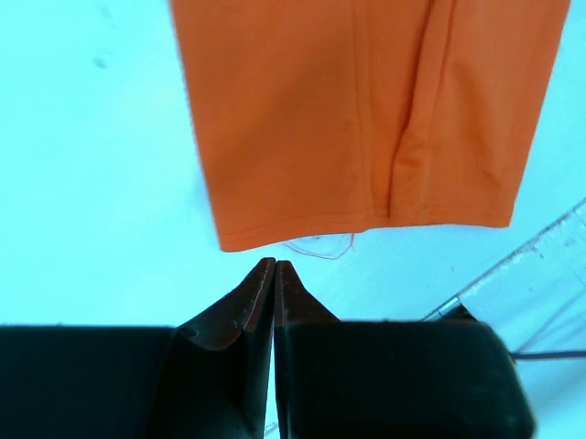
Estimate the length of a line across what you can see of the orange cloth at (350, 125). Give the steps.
Actual size: about 24.1 cm
Endpoints: (195, 125), (535, 125)
Size in pixels = 535 - 195 = 340 px
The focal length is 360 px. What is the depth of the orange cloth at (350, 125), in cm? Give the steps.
Depth = focal length * actual size / size in pixels = 360 * 24.1 / 340 = 25.5 cm
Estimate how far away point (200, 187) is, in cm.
26.3
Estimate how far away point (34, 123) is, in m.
0.23
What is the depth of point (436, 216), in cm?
27.9
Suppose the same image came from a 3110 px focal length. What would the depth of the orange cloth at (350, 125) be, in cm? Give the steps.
Depth = focal length * actual size / size in pixels = 3110 * 24.1 / 340 = 220.4 cm
